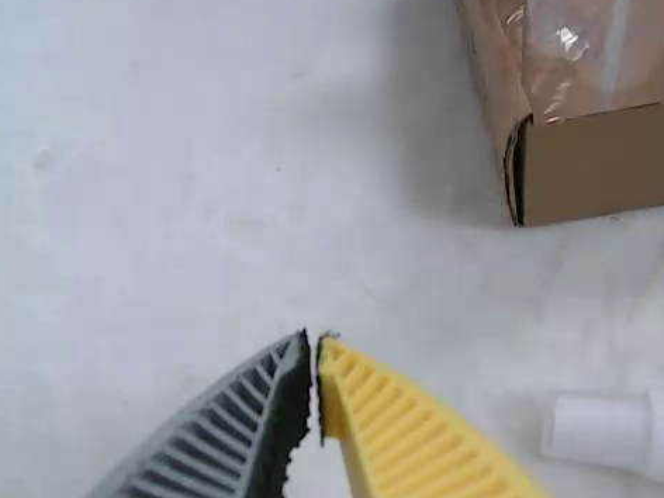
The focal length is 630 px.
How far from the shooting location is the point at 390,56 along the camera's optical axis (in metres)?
0.315

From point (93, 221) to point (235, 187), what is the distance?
7.1 centimetres

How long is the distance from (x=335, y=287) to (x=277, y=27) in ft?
0.543

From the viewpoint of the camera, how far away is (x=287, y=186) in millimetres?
292

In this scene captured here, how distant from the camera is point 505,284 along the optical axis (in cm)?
24.2

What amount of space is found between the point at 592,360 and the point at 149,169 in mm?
220

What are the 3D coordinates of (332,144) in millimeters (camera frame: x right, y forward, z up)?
(0, 298, 49)

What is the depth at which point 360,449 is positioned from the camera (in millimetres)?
103

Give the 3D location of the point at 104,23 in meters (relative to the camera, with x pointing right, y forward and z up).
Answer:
(-0.139, 0.392, 0.138)

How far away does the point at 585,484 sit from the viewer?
20.3 centimetres

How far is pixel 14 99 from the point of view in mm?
376

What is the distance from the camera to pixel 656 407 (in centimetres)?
19.1

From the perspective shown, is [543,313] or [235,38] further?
[235,38]

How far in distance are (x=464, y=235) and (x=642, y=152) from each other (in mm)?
73

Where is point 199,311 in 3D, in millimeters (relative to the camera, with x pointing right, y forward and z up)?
(-55, 267, -26)

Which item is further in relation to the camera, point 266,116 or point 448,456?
point 266,116

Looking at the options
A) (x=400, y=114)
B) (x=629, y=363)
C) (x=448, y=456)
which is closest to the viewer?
(x=448, y=456)

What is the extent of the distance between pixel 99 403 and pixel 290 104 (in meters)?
0.162

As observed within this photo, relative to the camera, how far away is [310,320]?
258mm

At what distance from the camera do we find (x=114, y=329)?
27.3 cm

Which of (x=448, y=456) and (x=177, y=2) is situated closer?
(x=448, y=456)

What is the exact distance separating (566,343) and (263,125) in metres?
0.175

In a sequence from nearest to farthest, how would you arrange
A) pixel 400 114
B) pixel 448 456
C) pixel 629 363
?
pixel 448 456, pixel 629 363, pixel 400 114
